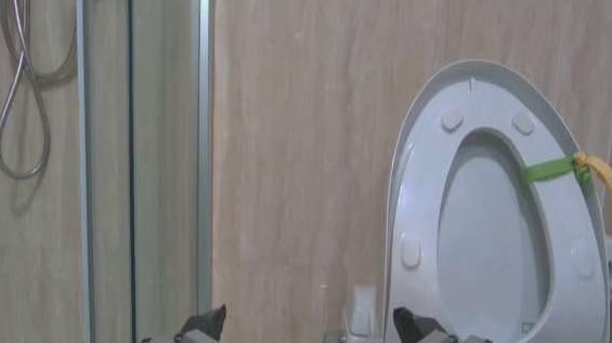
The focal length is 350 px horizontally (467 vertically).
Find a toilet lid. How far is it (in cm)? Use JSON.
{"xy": [494, 254], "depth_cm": 67.8}
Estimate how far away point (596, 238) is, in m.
0.609
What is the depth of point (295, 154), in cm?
95.8
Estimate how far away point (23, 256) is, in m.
0.982
